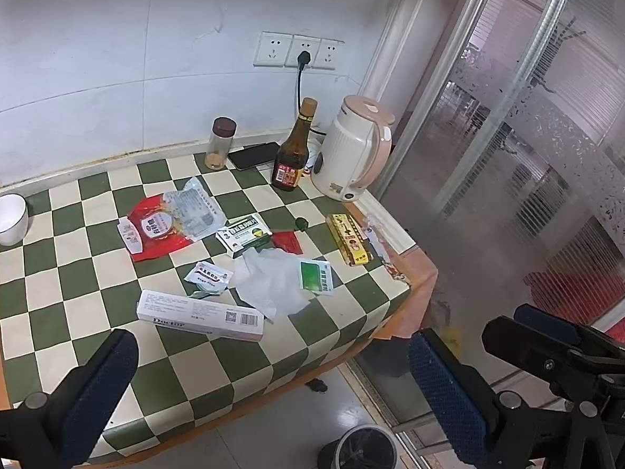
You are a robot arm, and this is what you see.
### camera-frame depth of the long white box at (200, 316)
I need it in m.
approx. 0.499 m

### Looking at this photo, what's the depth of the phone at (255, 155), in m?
approx. 0.853 m

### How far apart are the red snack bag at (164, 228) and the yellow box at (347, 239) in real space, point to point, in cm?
approx. 39.3 cm

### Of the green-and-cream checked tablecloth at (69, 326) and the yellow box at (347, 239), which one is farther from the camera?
the yellow box

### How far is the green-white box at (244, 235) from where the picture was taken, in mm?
approx. 653 mm

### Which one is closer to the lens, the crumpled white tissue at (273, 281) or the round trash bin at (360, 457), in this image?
the crumpled white tissue

